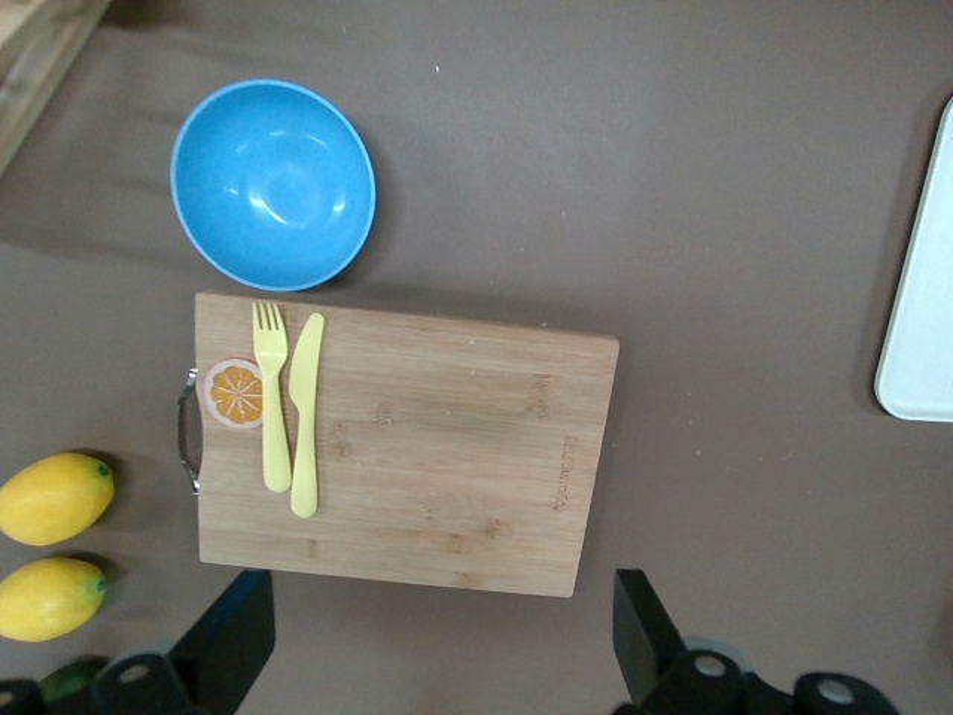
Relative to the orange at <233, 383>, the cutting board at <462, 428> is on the right in the image.
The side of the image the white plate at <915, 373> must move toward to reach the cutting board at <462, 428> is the left.
